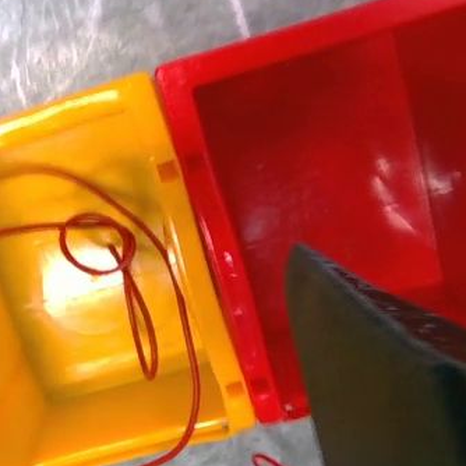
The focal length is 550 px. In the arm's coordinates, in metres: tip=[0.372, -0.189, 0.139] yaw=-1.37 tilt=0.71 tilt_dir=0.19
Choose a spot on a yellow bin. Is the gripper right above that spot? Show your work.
Yellow bin: pixel (53, 402)
Spot straight below the gripper: (141, 180)
Error right in the picture ≈ -0.046 m
Error up in the picture ≈ -0.122 m
Picture right, in the arm's axes = (cos(yaw), sin(yaw)) = (cos(-1.37), sin(-1.37)) = (0.199, -0.980)
Picture up, in the arm's axes = (-sin(yaw), cos(yaw)) = (0.980, 0.199)
Move = error right * picture right + error up * picture up = -0.046 * (0.199, -0.980) + (-0.122) * (0.980, 0.199) = (-0.129, 0.021) m
Target = tip + move = (0.372, -0.189) + (-0.129, 0.021) = (0.243, -0.168) m
Distance to move = sqrt((-0.129)^2 + 0.021^2) = 0.131 m
Lined up (within 0.02 m)? 0.131 >= 0.02, so no
